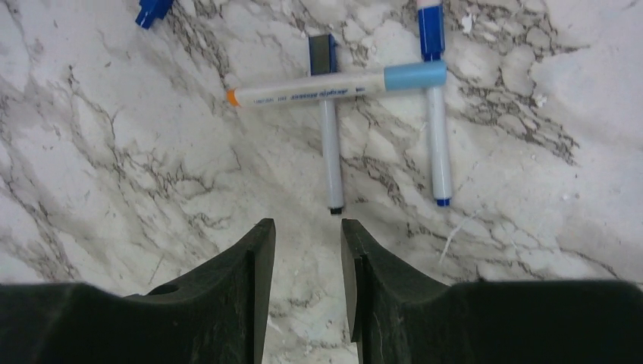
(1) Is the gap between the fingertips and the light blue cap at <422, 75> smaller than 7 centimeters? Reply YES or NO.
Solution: NO
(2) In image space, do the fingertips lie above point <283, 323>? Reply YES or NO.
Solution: YES
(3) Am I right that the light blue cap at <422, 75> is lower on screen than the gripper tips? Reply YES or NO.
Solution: NO
